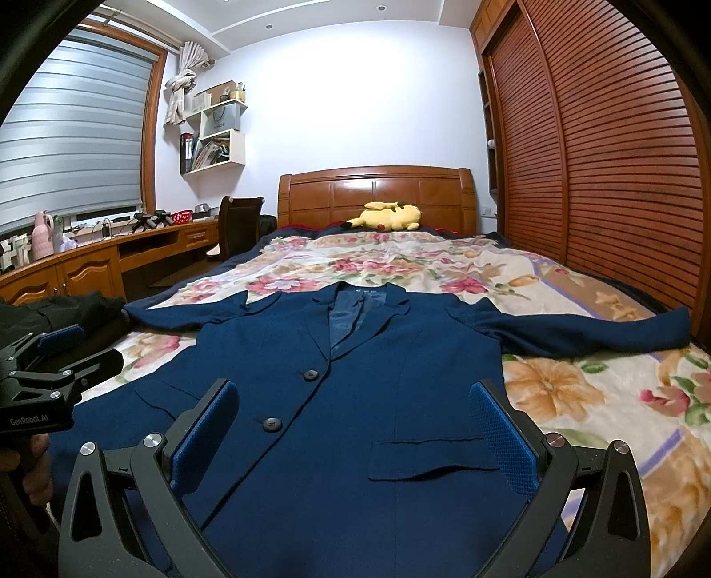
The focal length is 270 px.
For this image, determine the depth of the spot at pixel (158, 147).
1.48 metres
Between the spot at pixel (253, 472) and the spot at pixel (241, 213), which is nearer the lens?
The spot at pixel (253, 472)
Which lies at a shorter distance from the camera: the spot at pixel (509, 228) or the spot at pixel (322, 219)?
The spot at pixel (509, 228)
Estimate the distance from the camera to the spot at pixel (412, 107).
1.65 metres
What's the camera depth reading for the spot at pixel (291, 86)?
1.69 metres
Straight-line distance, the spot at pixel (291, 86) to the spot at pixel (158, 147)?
1.17 metres
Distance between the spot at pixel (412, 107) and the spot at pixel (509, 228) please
1.16 metres
